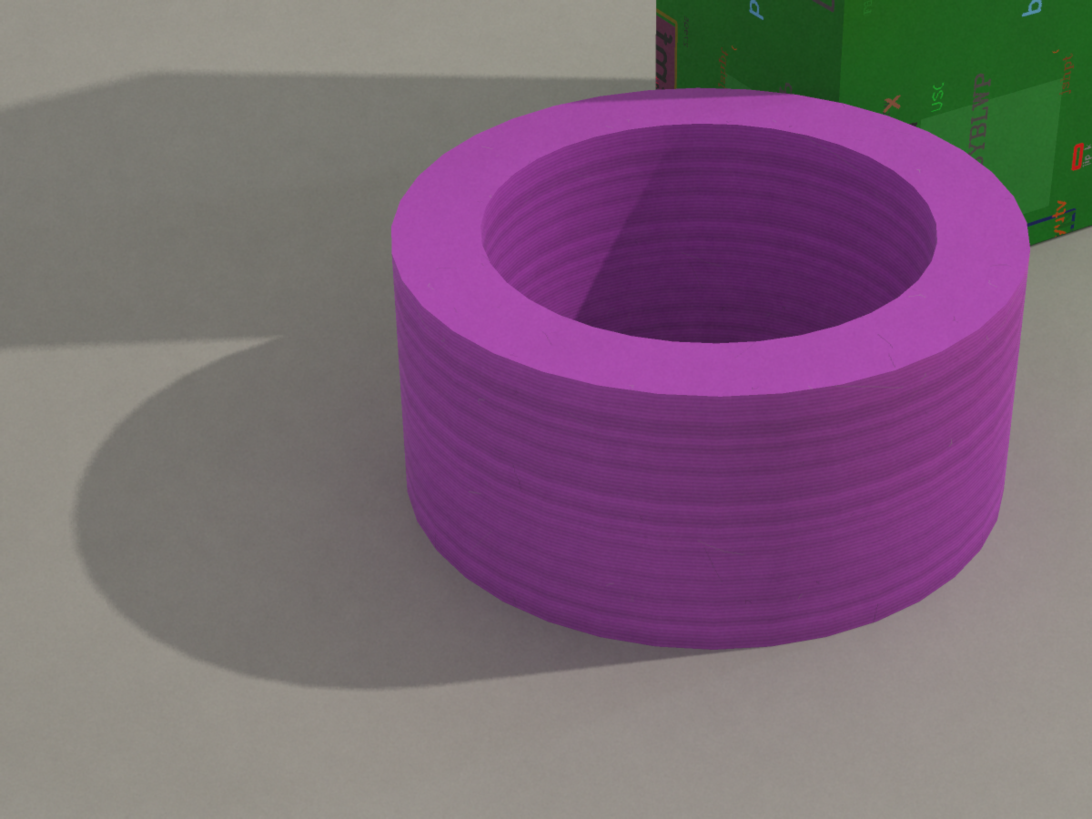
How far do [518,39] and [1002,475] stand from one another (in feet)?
0.72

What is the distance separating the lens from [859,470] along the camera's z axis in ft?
1.15

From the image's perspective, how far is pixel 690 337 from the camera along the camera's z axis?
17.25 inches

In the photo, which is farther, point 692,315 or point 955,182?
point 692,315

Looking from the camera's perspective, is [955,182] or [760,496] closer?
[760,496]

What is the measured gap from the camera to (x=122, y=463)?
41.1cm

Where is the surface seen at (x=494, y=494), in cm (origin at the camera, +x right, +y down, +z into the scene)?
(-0.8, 1.4, 36.4)

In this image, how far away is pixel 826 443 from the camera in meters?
0.34

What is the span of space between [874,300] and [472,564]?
92 millimetres

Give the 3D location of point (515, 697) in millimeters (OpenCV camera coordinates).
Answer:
(-5, 45, 355)

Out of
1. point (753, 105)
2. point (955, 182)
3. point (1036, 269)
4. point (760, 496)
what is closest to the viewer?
point (760, 496)

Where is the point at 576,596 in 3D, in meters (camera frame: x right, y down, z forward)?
(0.005, 0.030, 0.365)

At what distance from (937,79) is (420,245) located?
11.6cm

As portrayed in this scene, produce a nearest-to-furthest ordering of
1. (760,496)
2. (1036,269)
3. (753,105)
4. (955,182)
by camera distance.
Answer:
(760,496)
(955,182)
(753,105)
(1036,269)

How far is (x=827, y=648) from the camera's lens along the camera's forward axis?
0.36 metres

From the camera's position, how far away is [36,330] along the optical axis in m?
0.45

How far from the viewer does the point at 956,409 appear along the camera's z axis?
357mm

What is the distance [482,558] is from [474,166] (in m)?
0.07

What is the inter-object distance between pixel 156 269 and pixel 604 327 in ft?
0.33

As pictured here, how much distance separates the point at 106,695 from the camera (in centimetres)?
35.7

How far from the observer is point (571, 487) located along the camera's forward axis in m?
0.35

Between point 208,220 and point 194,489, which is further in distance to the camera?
point 208,220

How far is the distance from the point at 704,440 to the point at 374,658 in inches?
2.58
